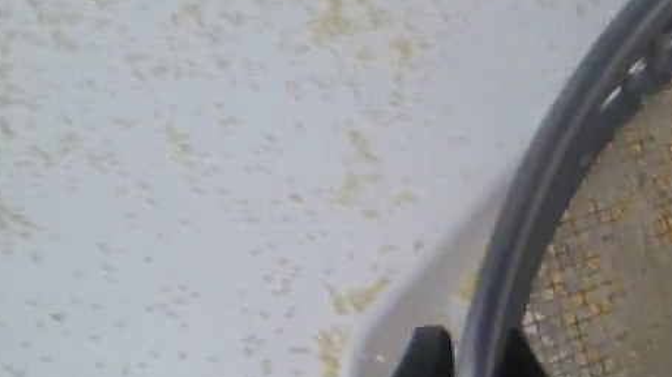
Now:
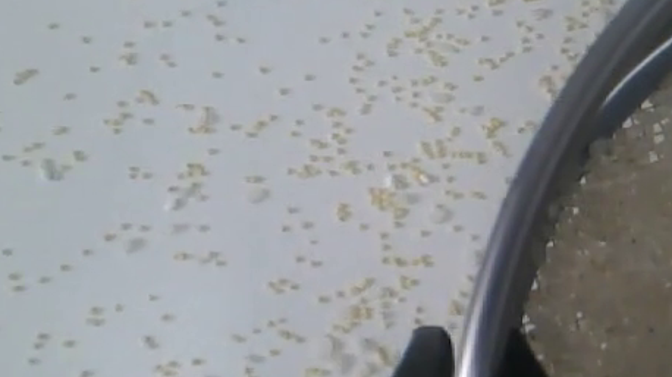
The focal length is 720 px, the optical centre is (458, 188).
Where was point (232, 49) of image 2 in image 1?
out of view
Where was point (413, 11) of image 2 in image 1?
out of view
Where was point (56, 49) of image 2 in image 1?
out of view
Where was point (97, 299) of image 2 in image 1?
out of view
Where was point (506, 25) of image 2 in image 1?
out of view
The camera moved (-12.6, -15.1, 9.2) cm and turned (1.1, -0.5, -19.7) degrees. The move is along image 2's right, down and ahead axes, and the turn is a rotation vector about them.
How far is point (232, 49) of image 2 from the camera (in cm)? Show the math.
Match in image 1: out of view, so can't triangulate
Depth ≈ 18.9 cm
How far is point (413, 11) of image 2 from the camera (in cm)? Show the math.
Match in image 1: out of view, so can't triangulate
Depth ≈ 19.4 cm
